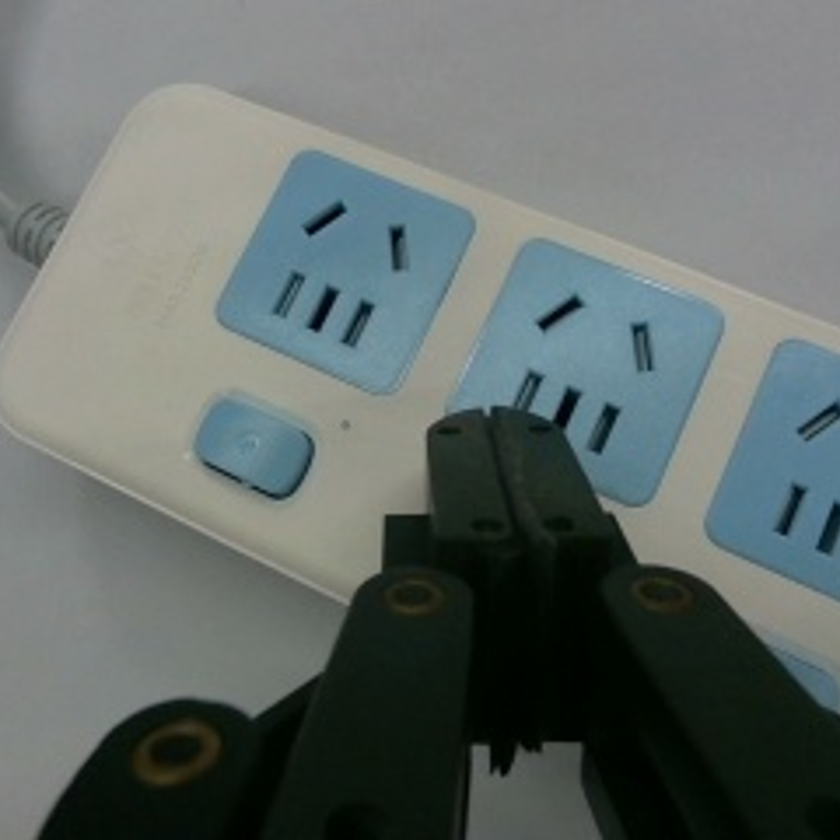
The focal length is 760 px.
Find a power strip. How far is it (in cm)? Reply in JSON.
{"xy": [211, 225], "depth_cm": 12.8}
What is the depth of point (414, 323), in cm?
12.1
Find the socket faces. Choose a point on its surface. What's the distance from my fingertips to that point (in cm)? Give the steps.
Where the fingertips would meet: at (496, 463), depth ≈ 11.2 cm
Socket faces: at (341, 271), depth ≈ 12.4 cm
Forward = object depth - fingertip depth = 12.4 - 11.2 = 1.2 cm
Right of the fingertips ≈ -2.4 cm
Down from the fingertips ≈ -3.1 cm
Distance = sqrt(forward^2 + right^2 + down^2) = sqrt(1.2^2 + (-2.4)^2 + (-3.1)^2) = 4.1 cm
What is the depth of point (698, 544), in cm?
11.1
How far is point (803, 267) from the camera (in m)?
0.146
